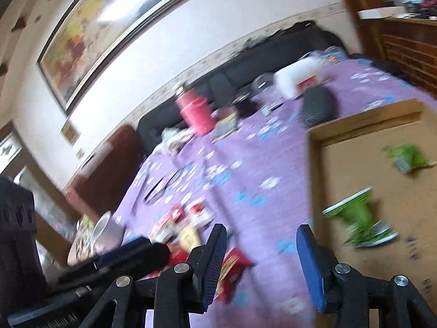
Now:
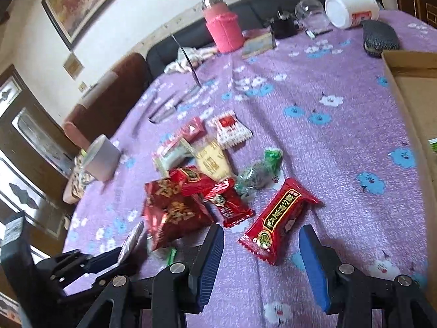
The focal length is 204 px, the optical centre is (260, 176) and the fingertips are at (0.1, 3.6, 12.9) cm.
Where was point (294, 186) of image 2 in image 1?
[236, 252]
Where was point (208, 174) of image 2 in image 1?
[187, 247]
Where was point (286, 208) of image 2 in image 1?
[229, 267]
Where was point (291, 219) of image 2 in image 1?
[235, 274]
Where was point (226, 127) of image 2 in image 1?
[198, 212]
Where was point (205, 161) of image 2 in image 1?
[185, 238]
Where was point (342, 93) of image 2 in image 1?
[278, 174]
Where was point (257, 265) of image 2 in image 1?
[217, 304]
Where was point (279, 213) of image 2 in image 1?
[225, 271]
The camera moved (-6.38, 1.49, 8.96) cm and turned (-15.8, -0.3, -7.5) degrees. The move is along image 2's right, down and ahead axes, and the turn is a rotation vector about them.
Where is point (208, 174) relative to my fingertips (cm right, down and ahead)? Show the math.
In image 1: (187, 247)
Lens distortion: too large to triangulate
Depth by eye ≈ 21.0 cm
Right of the camera = (x − centre x) × depth ÷ focal length = (208 − 260) × 21.0 ÷ 204 = -5.4 cm
Down from the camera = (y − centre y) × depth ÷ focal length = (174 − 176) × 21.0 ÷ 204 = -0.2 cm
Offset = (right, down, depth) − fingertips = (-5.4, -0.2, 21.0) − (0.1, 3.6, 12.9) = (-5.5, -3.8, 8.1) cm
If I closed now, would that point be between the fingertips? no
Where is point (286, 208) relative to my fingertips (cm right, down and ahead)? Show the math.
In image 1: (229, 267)
Lens distortion: too large to triangulate
Depth by eye ≈ 14.5 cm
Right of the camera = (x − centre x) × depth ÷ focal length = (286 − 260) × 14.5 ÷ 204 = 1.8 cm
Down from the camera = (y − centre y) × depth ÷ focal length = (208 − 176) × 14.5 ÷ 204 = 2.3 cm
Offset = (right, down, depth) − fingertips = (1.8, 2.3, 14.5) − (0.1, 3.6, 12.9) = (1.7, -1.3, 1.6) cm
If I closed now, would that point be between the fingertips? no
